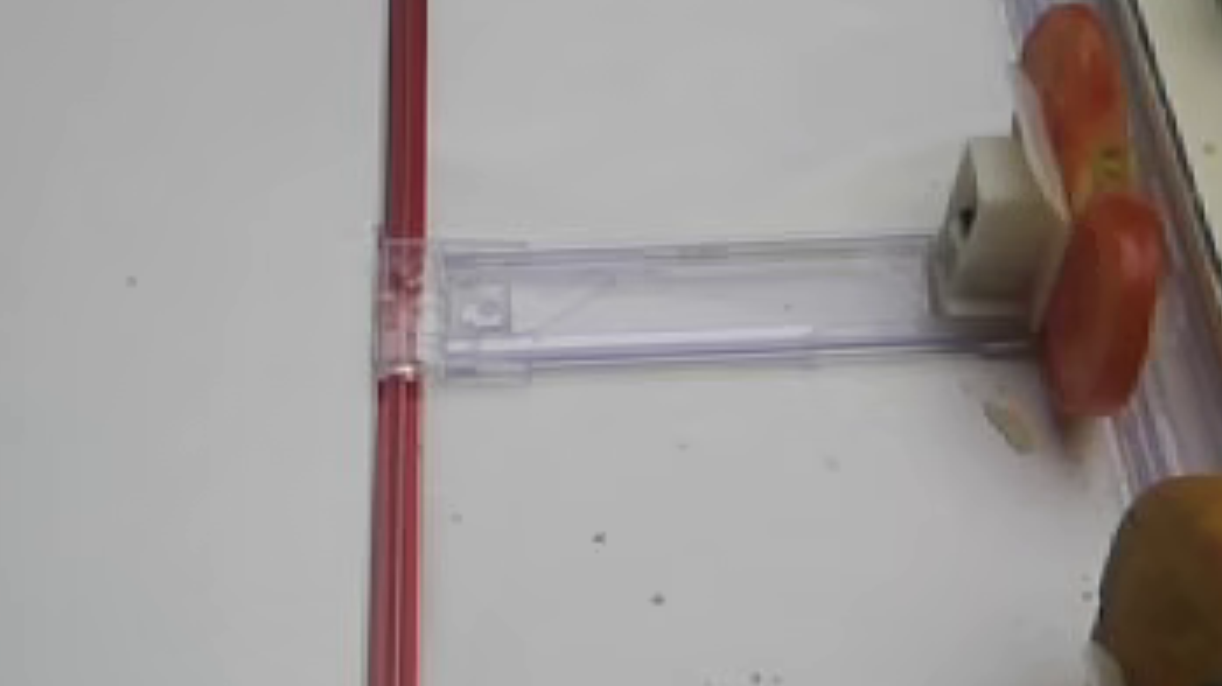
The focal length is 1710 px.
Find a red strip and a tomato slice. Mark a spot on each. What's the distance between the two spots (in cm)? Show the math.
Red strip: at (393, 624), depth ~ 36.3 cm
Tomato slice: at (1101, 306), depth ~ 34.4 cm
Offset across the image ~ 15.8 cm
Depth offset = 36.3 - 34.4 = 1.9 cm
Straight-line distance = sqrt(offset across the image**2 + depth offset**2) = sqrt(15.8**2 + 1.9**2) = 15.9 cm
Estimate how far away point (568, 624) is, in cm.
36.2
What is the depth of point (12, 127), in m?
0.443
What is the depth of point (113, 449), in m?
0.388
